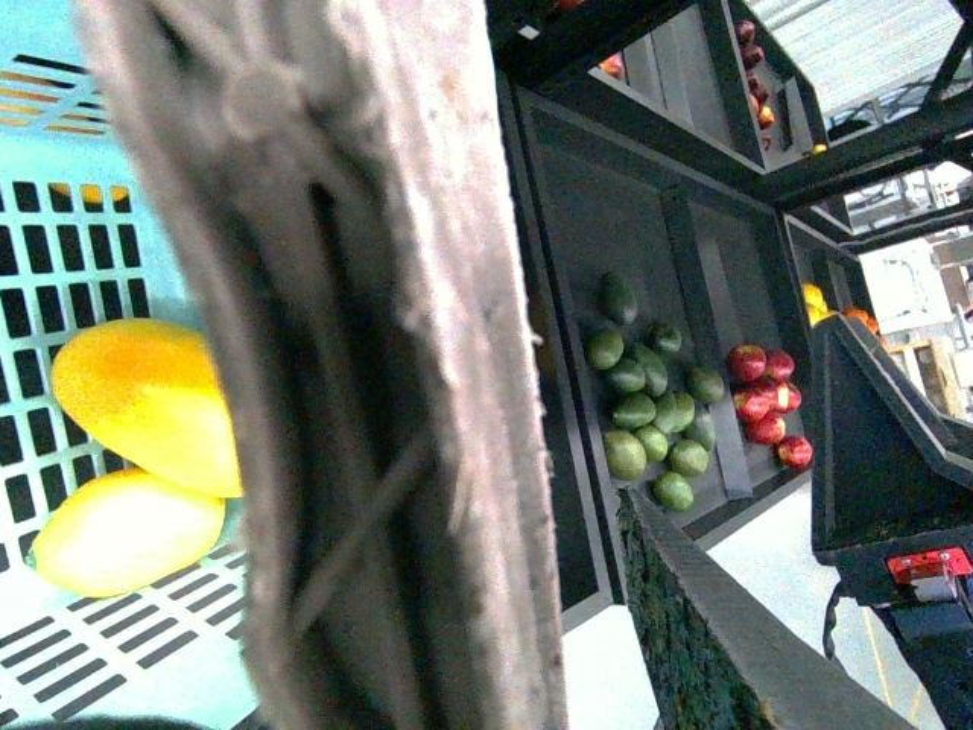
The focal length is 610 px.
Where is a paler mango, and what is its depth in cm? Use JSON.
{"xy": [123, 533], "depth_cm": 25.8}
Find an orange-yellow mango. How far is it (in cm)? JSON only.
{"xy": [145, 399], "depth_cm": 25.0}
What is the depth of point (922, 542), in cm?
18.3
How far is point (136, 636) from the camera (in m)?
0.253
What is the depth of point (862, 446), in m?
0.209
